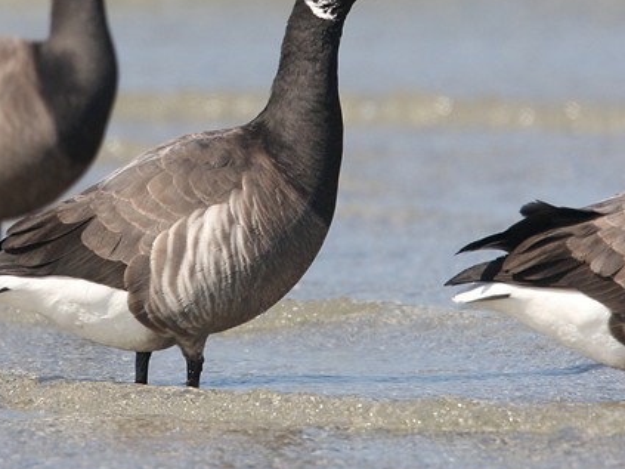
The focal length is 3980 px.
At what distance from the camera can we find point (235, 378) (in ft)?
49.4

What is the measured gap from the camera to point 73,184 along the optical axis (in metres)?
20.2

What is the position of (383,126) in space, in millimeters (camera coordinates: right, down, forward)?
(430, -654, 24107)

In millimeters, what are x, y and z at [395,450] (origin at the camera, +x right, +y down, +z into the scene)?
(259, 675, 12469)

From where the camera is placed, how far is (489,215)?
19796mm

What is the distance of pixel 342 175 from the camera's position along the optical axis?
71.5ft

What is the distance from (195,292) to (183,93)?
39.4 ft

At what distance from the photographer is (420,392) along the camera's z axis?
1420cm

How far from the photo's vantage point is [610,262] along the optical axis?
13.5 m

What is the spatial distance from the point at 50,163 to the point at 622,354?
6.54 m

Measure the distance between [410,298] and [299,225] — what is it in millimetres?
3081

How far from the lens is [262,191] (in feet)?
46.3

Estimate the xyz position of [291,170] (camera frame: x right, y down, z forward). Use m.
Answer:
(-0.07, -0.23, 14.41)

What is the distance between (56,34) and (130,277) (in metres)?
6.64

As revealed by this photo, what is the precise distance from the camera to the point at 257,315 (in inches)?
600

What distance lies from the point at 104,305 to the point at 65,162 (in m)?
5.72

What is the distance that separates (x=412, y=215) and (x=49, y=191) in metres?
1.83

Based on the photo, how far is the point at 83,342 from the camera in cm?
1652
